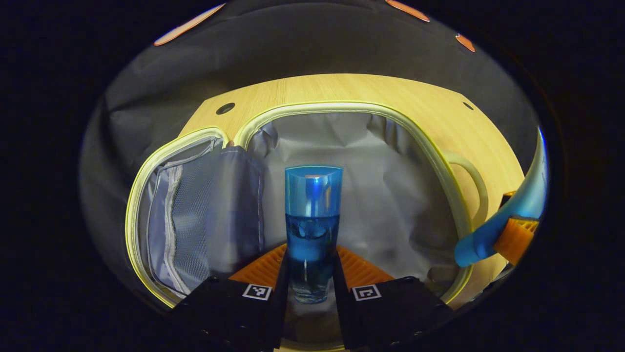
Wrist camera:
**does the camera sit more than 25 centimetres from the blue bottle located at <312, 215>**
no

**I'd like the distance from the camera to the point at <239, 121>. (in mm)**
The camera is 290 millimetres from the point at <239, 121>.

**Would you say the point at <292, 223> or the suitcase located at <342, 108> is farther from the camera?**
The suitcase located at <342, 108> is more distant.

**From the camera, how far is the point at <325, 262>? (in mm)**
It's about 108 millimetres away.

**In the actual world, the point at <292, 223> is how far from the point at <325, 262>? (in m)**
~0.047 metres

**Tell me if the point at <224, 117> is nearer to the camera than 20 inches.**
yes

